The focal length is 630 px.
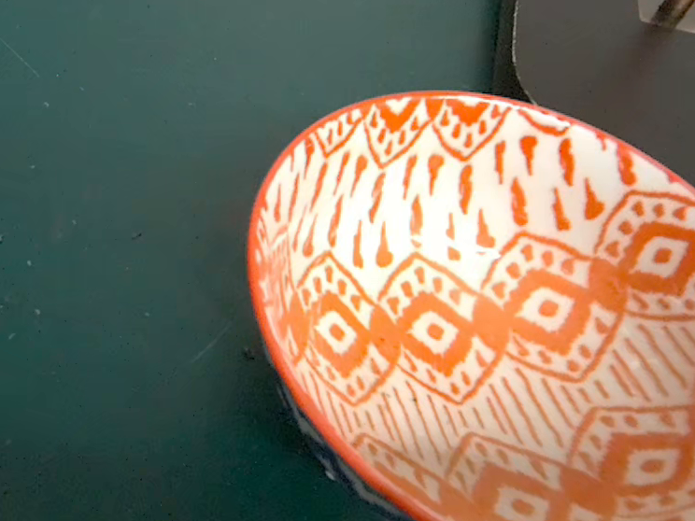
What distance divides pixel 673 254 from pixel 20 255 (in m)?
0.177

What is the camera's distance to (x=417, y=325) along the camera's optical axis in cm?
18.9

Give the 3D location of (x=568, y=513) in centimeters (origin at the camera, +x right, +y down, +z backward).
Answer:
(4.3, 5.0, -15.7)

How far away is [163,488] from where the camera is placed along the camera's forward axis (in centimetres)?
16.0

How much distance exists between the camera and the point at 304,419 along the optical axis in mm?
124

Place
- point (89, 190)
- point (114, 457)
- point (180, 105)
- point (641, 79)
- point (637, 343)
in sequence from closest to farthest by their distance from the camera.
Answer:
point (114, 457) < point (637, 343) < point (89, 190) < point (180, 105) < point (641, 79)

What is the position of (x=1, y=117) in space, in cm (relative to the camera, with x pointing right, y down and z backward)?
(-13.1, -5.2, -21.5)

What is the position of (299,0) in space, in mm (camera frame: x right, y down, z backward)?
(-23, -113, -297)

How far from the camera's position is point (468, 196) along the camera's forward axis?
0.633ft

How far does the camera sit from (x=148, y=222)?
0.206 m

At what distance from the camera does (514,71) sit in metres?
0.261

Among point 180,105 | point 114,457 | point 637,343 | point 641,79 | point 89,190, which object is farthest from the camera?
point 641,79

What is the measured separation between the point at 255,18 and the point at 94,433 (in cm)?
19.1

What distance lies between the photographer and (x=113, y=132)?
0.225 meters

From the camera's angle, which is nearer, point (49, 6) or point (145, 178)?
point (145, 178)

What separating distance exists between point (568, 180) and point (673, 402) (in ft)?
0.178

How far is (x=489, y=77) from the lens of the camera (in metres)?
0.291

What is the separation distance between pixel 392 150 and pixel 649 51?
14.6 cm

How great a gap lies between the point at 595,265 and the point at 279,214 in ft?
0.278

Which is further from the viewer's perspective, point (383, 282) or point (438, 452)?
point (383, 282)

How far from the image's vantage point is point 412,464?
163 millimetres
